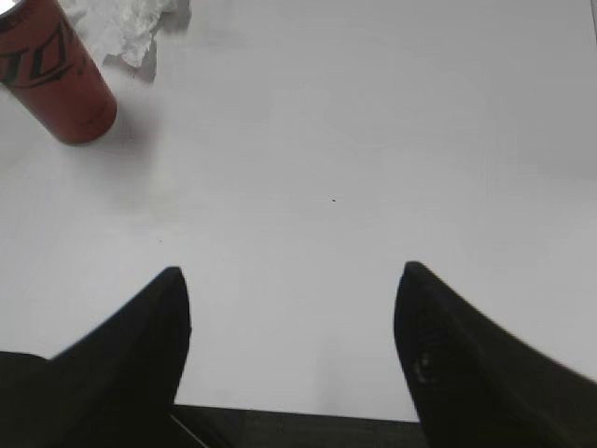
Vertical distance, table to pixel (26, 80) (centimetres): 9
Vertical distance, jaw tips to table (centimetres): 21
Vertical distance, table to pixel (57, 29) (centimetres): 11
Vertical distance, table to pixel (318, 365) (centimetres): 0
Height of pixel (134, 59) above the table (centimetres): 2
